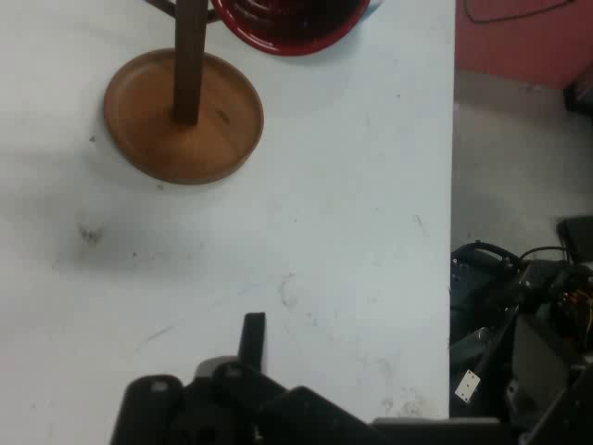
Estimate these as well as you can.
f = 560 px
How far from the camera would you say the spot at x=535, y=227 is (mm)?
About 1298mm from the camera.
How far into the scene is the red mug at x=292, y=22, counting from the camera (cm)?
39.0cm or so.
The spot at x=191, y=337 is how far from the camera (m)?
The camera is 0.461m from the spot at x=191, y=337.
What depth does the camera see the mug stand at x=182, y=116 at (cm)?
Estimated at 52.2cm.
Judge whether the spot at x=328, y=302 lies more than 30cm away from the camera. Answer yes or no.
Yes.
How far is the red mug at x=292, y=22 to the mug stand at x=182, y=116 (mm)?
That's roughly 172mm.
